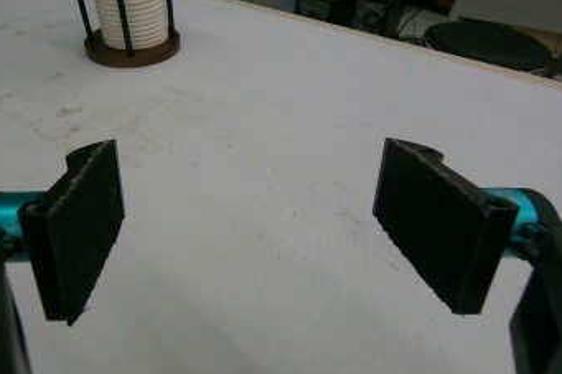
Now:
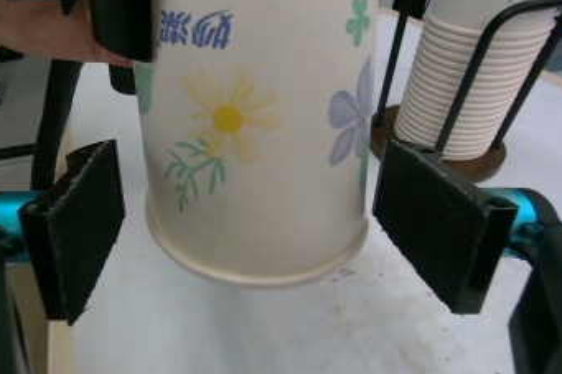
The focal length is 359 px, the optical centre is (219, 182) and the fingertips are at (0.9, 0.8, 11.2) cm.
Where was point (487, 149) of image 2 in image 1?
[166, 35]
